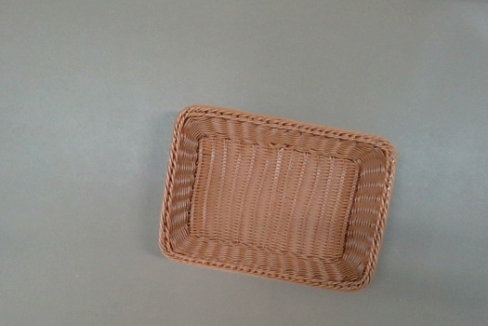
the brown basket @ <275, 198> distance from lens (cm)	62
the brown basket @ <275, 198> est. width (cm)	34
